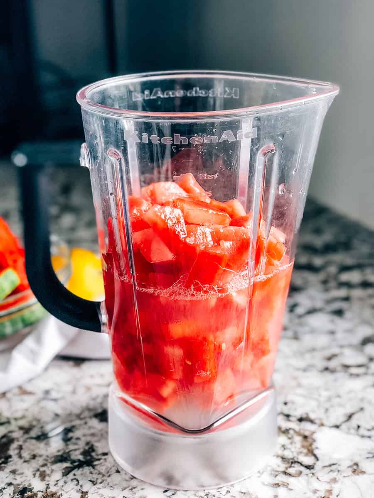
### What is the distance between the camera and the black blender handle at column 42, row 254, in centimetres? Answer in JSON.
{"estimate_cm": 54.7}

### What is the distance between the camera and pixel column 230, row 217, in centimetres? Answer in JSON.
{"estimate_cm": 51.8}

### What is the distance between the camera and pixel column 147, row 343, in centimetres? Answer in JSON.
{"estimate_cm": 53.0}

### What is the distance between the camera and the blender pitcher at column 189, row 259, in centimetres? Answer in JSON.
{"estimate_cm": 49.7}

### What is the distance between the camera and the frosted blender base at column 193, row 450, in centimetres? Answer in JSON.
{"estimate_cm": 54.3}

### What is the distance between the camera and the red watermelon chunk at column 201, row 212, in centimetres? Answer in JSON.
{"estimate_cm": 50.4}

